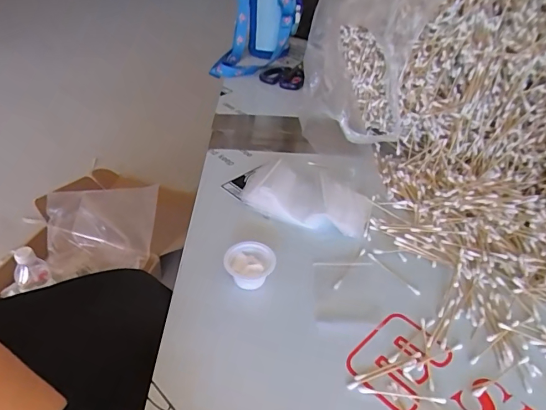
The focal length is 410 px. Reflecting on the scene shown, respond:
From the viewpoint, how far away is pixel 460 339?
1.337 ft

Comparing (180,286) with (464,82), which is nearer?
(180,286)

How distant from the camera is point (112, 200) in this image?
1.018m

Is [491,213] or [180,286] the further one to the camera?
[491,213]

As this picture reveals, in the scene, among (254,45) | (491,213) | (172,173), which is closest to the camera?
(491,213)

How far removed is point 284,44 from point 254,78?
129 mm

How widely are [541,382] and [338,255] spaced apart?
22.2 cm

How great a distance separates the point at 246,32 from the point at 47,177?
0.880 meters

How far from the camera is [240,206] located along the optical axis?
0.541 meters

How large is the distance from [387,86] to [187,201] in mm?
761

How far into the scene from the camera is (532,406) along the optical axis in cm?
36.1

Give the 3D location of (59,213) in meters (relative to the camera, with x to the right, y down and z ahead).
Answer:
(-0.534, 0.022, 1.017)

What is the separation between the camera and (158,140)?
49.37 inches

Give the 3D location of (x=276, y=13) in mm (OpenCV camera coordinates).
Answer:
(8, -415, 899)

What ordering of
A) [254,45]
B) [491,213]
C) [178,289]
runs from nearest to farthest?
[178,289], [491,213], [254,45]

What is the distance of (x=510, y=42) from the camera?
0.562 m

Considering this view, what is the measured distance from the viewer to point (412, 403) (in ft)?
1.163

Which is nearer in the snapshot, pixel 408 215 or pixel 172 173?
pixel 408 215

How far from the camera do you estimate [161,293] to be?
1.430 ft

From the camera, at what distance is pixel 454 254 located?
486mm

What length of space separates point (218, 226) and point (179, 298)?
11.3 cm

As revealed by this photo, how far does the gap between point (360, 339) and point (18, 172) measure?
1383 millimetres

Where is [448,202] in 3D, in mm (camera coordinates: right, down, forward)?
(219, -3, 522)
